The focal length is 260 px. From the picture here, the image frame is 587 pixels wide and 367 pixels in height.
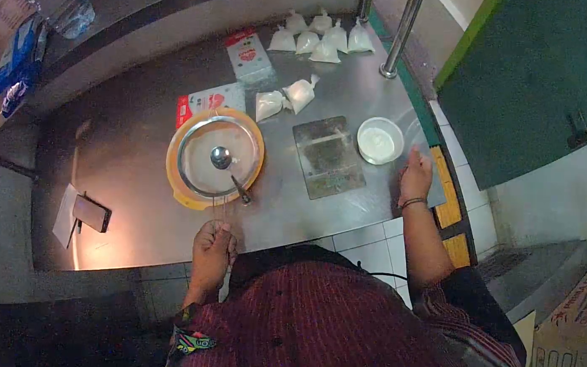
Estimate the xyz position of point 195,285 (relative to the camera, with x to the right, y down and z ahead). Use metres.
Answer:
(-0.166, 0.174, 0.392)

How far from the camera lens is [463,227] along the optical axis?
1265mm

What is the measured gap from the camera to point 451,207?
128.6cm

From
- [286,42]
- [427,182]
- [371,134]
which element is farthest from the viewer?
[286,42]

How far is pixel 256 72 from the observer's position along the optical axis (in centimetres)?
68.8

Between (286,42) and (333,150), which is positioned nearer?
(333,150)

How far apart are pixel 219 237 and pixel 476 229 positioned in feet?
4.742

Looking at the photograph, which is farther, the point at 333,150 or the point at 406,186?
the point at 333,150

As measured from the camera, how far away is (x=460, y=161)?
1316 mm

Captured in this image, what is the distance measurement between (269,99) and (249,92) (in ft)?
0.304

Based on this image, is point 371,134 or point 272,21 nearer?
point 371,134

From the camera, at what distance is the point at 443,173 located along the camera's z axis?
1350mm

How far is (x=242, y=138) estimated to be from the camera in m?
0.581

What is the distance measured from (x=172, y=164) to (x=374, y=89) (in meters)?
0.564

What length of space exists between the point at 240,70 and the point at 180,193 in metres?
0.403

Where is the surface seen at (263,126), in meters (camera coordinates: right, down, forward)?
(-0.075, -0.143, 0.635)

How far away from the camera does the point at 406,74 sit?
1.619 m

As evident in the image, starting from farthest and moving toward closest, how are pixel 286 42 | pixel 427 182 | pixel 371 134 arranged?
pixel 286 42 → pixel 371 134 → pixel 427 182

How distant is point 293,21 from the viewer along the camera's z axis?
693mm

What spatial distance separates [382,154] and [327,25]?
0.425 m

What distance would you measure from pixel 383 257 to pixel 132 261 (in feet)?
3.589

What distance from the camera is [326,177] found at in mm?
594

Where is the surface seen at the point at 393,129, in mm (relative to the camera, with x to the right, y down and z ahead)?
(241, -127, 578)
